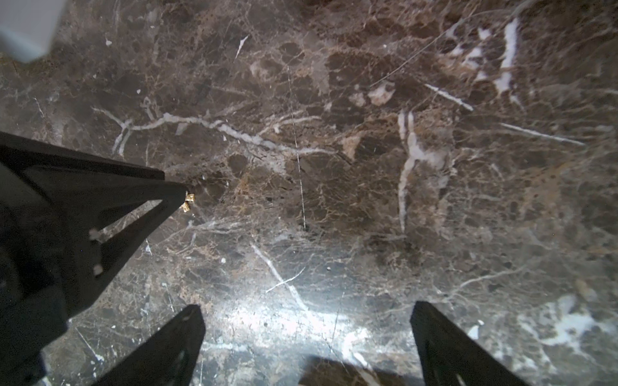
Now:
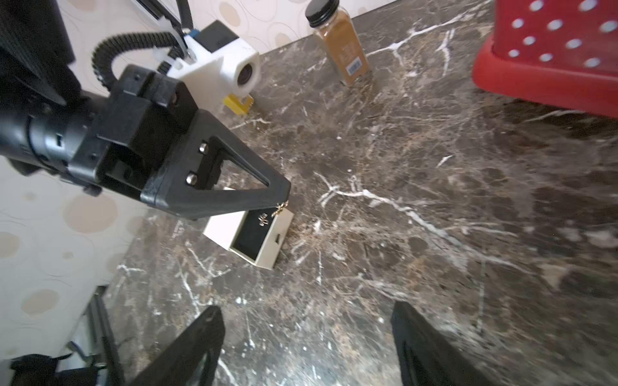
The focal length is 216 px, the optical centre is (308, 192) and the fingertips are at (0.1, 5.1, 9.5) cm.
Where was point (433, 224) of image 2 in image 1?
[247, 132]
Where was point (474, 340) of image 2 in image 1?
[303, 238]
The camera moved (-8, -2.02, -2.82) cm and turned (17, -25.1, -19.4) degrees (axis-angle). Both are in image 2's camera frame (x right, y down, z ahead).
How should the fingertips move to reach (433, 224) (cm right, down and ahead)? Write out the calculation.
In image 1: (247, 132)
Lens distortion: small
Without the rotation = (247, 132) rotated by (-17, 25.1, 19.4) degrees = (354, 198)
Parallax in x = 354 - 433 = -79 px
Pixels from centre = 354 - 308 = 46 px
Depth = (focal length × move right - pixels from centre × move ahead) / parallax = (216 × (-8) - 46 × (-2.82)) / (-79) = (-1728 - (-129.72)) / (-79) = -1598.28 / (-79) = 20.2 cm
Right of the camera ≈ 11.6 cm
Down from the camera ≈ 2.8 cm
Offset = (right, down, depth) - fingertips = (11.6, 2.8, 20.2) - (0.1, 5.1, 9.5) = (11.5, -2.3, 10.7) cm
Is that point where the fingertips would close? no
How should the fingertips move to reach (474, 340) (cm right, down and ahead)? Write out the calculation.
In image 1: (303, 238)
Lens distortion: small
Without the rotation = (303, 238) rotated by (-17, 25.1, 19.4) degrees = (376, 331)
Parallax in x = 376 - 474 = -98 px
Pixels from centre = 376 - 308 = 68 px
Depth = (focal length × move right - pixels from centre × move ahead) / parallax = (216 × (-8) - 68 × (-2.82)) / (-98) = (-1728 - (-191.76)) / (-98) = -1536.24 / (-98) = 15.7 cm
Right of the camera ≈ 12.1 cm
Down from the camera ≈ 10.1 cm
Offset = (right, down, depth) - fingertips = (12.1, 10.1, 15.7) - (0.1, 5.1, 9.5) = (12.0, 5.0, 6.2) cm
Is that point where the fingertips would close? no
